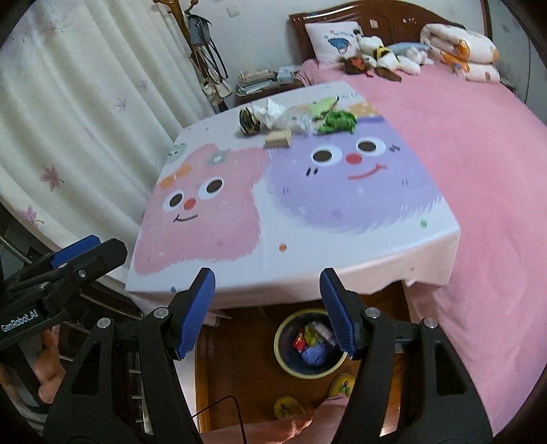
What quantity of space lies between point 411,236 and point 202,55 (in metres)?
1.502

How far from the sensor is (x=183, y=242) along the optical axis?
401mm

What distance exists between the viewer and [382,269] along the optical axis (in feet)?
0.931

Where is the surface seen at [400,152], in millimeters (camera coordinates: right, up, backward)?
(269, 126, -355)

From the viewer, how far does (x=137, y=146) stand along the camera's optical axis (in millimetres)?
571

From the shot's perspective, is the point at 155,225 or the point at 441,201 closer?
the point at 441,201

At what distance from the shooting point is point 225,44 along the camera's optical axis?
1.208m

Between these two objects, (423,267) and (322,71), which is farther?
(322,71)

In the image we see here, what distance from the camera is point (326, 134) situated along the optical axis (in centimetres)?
45.5

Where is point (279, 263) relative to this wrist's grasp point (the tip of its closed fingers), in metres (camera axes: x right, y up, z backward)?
(0.015, -0.039, -0.182)

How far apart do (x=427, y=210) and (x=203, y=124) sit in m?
0.763

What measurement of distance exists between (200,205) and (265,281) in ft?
0.779

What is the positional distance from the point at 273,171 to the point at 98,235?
0.489 m

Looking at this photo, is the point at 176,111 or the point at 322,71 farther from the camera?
the point at 322,71

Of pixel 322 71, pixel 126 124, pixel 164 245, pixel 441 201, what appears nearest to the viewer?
pixel 441 201

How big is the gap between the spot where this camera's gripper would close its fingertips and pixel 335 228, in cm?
21.2

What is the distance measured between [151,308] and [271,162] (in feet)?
1.470

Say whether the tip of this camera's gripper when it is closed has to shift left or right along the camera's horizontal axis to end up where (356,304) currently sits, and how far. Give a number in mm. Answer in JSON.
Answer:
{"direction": "right", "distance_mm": 37}

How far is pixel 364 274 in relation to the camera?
291mm

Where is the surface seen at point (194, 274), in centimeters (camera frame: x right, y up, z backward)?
(-13.4, -10.8, -34.8)

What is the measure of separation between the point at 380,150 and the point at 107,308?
95.1 cm

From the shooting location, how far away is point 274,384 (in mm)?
679

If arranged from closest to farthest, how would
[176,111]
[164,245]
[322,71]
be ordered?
[164,245]
[176,111]
[322,71]

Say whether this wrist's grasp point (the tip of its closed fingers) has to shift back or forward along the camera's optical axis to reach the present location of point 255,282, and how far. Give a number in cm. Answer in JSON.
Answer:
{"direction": "forward", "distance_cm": 17.8}

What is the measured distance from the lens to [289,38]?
3.918ft

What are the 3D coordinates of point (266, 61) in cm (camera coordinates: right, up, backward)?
(-2.4, 120.9, -134.2)

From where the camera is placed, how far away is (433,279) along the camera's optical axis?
31.7cm
